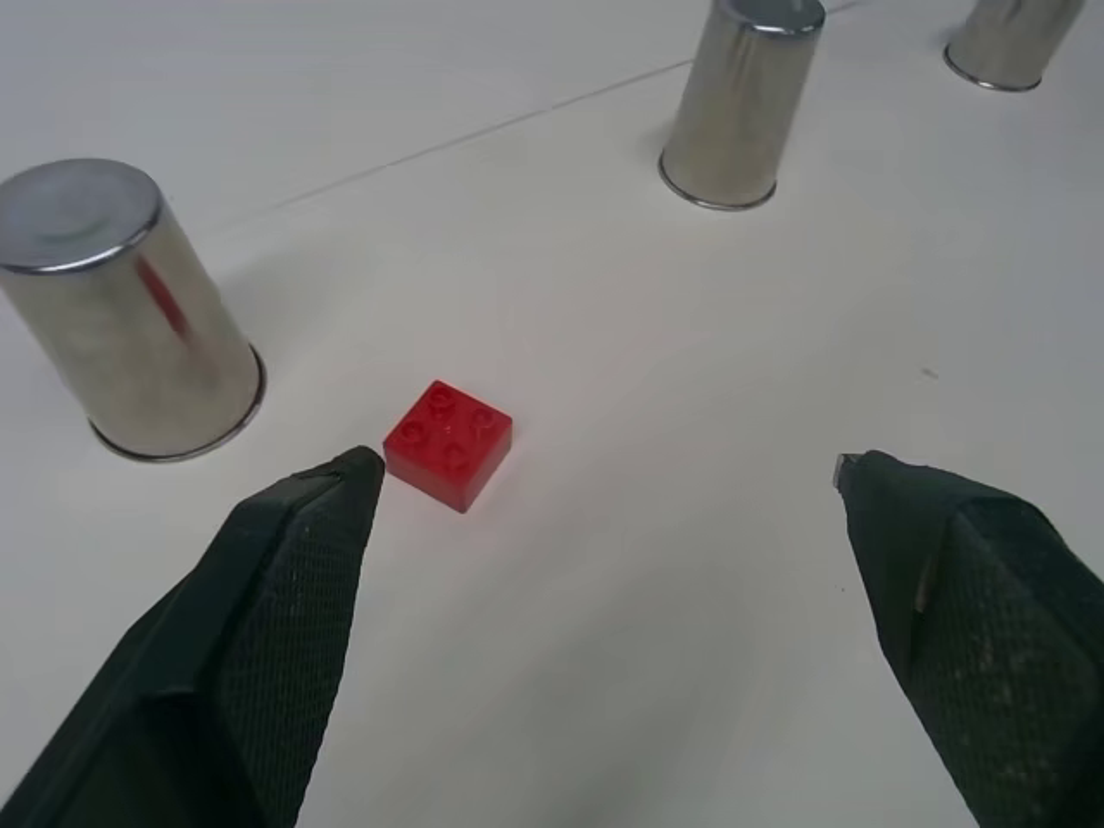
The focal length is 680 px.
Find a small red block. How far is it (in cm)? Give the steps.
Position in the image: (451, 440)
Opposite edges: (422, 489), (472, 398)
Size in pixels = √((472 − 422)² + (489 − 398)²) = 104 px
Physical size ≈ 3.4 cm
Distance = focal length × physical size ÷ size in pixels = 680 × 3.4 ÷ 104 = 22.2 cm
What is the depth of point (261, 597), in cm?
6.3
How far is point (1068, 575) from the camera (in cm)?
6.3
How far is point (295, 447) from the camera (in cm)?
23.6
